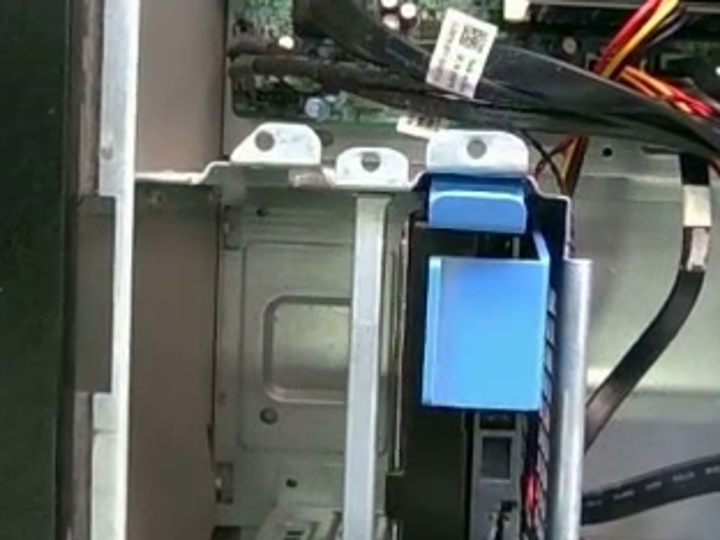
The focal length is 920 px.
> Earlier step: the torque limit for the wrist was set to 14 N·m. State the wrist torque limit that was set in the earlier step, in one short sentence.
The wrist torque limit was set to 14 N·m.
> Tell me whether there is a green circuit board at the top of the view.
Yes, there is.
> Tell me how far into the scene the spot at (238, 310) sits, measured from the camera.
317mm
> how far away is the spot at (190, 213) from the camera in this shot
277mm
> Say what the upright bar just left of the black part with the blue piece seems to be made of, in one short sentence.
It seems to be made of metal.
> Looking at this photo, what's the depth of the spot at (208, 308)?
307mm
> Can you tell how far the spot at (478, 324) is from the camera?
157mm
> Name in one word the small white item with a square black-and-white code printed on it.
Label
